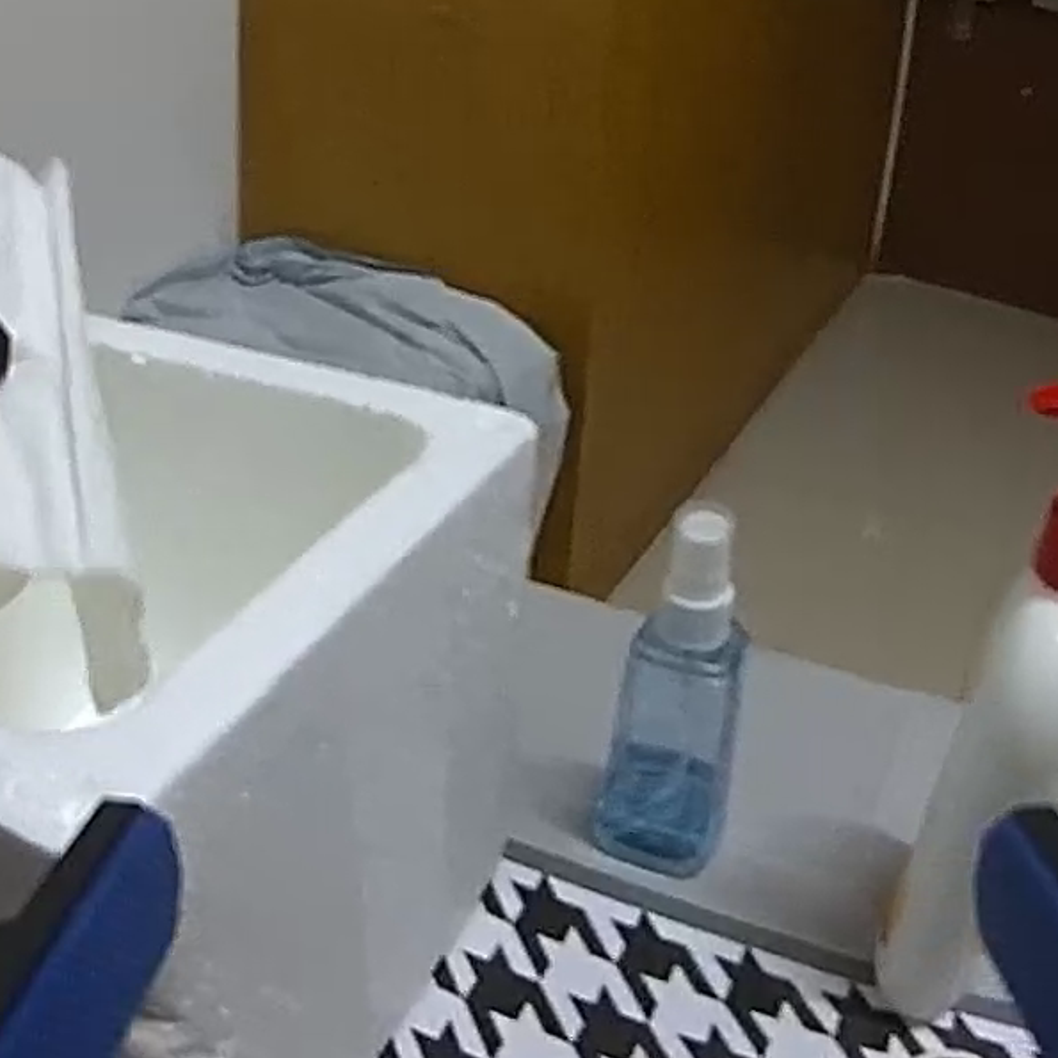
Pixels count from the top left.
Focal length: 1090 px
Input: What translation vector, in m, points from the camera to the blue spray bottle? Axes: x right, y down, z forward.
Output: (0.030, 0.060, 0.330)
